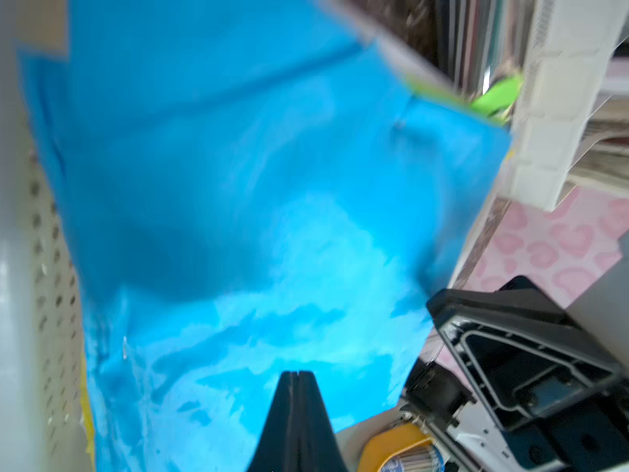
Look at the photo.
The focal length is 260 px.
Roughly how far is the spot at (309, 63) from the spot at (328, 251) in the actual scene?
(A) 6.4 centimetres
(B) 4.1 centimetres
A

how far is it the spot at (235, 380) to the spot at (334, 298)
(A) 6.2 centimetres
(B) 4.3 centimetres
A

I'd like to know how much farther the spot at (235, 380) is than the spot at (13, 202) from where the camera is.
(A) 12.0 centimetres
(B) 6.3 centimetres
B

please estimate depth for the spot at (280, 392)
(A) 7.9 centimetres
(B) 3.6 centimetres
A

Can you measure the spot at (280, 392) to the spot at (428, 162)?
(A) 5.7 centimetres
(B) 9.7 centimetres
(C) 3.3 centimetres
B

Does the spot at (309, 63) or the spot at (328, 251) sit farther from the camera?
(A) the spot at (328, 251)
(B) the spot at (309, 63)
A

